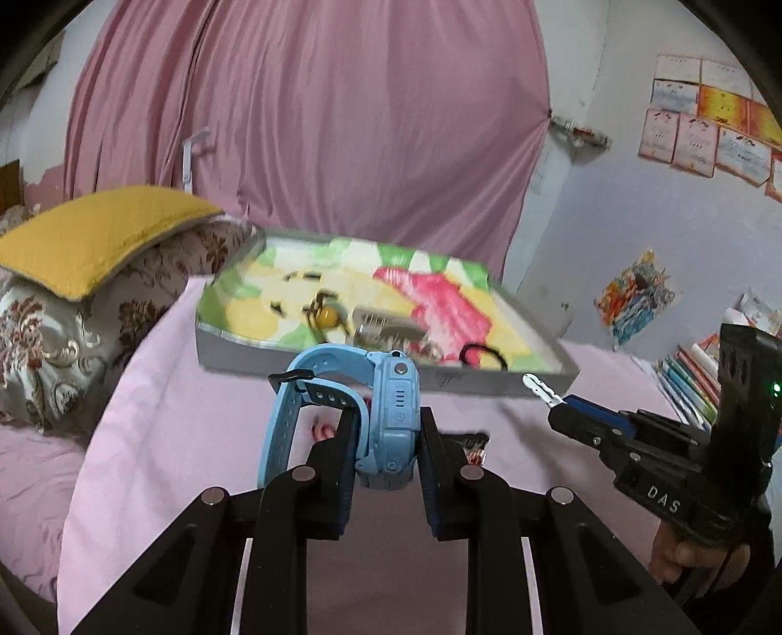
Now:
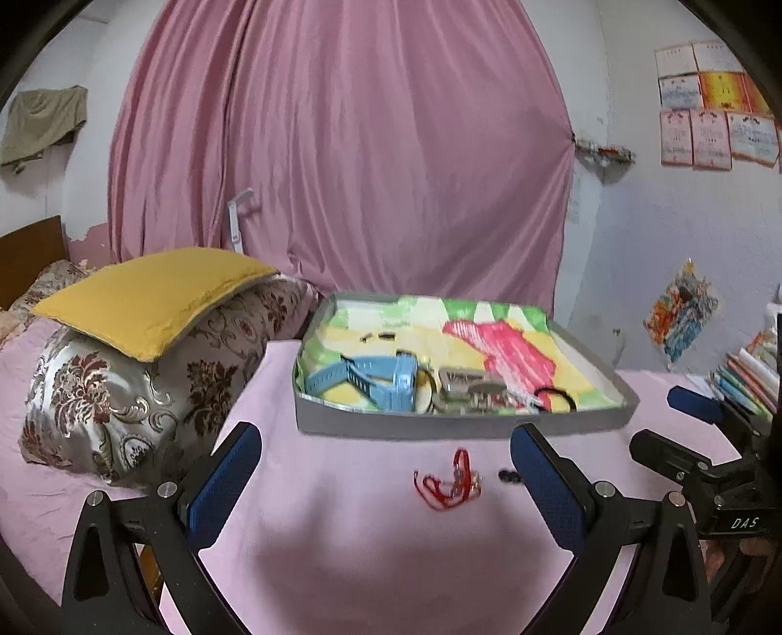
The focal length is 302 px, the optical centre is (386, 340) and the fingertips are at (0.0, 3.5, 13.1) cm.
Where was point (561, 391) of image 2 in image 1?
[494, 349]
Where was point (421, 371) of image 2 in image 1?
[331, 310]
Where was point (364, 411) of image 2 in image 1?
[262, 346]
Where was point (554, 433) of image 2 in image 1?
[477, 391]
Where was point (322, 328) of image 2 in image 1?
[245, 263]
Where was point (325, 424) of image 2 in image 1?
[224, 359]
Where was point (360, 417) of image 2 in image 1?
[257, 352]
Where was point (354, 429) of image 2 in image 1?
[252, 365]
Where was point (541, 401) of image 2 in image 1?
[469, 356]
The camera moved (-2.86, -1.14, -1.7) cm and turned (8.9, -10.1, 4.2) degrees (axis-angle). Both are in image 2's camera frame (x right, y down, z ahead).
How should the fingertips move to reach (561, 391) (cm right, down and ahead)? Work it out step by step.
Match in image 1: (494, 349)
Lens distortion: too large to triangulate
Depth by eye ~ 29.5 cm
Right of the camera ~ 19.7 cm
Down from the camera ~ 5.7 cm
From the fingertips = (right, down, depth) - fingertips = (19.7, 5.7, 29.5) - (0.0, 3.5, 13.1) = (19.7, 2.2, 16.4) cm
Between the fingers? no
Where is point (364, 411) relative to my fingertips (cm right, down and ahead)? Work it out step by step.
Match in image 1: (262, 346)
Lens distortion: too large to triangulate
Depth by eye ~ 20.2 cm
Right of the camera = (x - centre x) * depth / focal length = (364 - 386) * 20.2 / 302 = -1.5 cm
Down from the camera = (y - centre y) * depth / focal length = (411 - 340) * 20.2 / 302 = 4.7 cm
From the fingertips = (right, down, depth) - fingertips = (-1.5, 4.7, 20.2) - (0.0, 3.5, 13.1) = (-1.5, 1.2, 7.1) cm
Between the fingers? no
